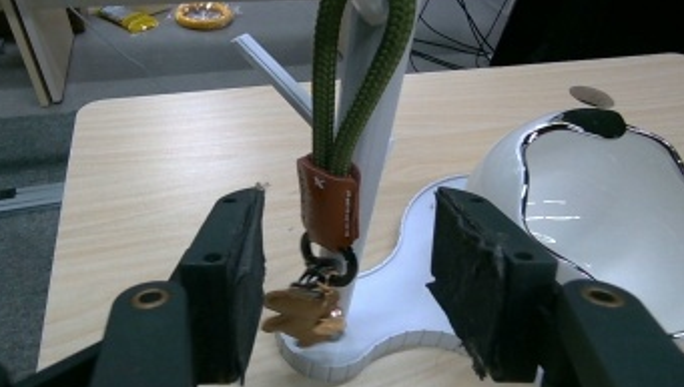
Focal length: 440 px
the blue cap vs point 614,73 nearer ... can't see any blue cap
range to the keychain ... 140 millimetres
